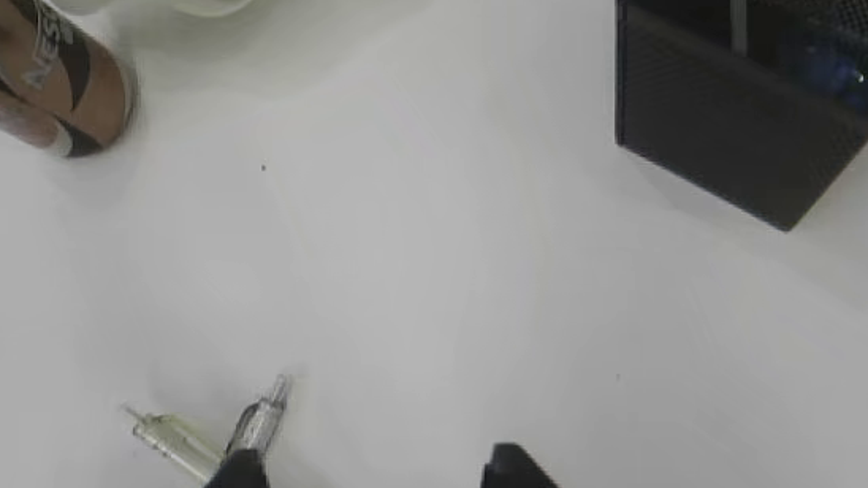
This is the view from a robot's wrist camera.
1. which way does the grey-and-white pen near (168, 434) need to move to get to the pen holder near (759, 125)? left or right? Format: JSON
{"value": "right"}
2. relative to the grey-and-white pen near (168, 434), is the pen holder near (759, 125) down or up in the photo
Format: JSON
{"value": "up"}
